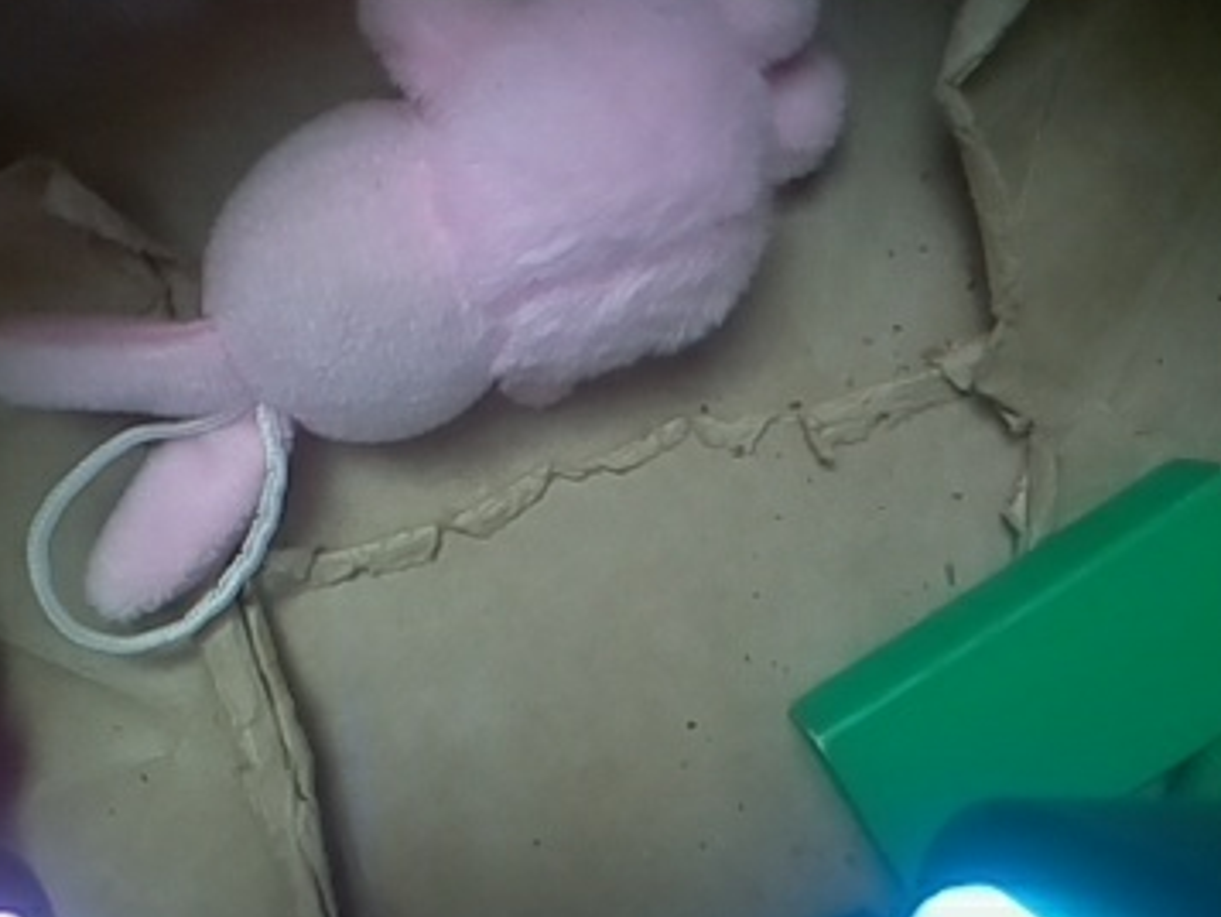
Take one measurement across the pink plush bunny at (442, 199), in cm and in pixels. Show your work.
True size ≈ 10.2 cm
Edges: (35, 406), (819, 9)
Size in pixels = √((819 − 35)² + (406 − 9)²) = 879 px
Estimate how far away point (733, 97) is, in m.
0.12
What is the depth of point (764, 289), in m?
0.15
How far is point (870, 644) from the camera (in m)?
0.15
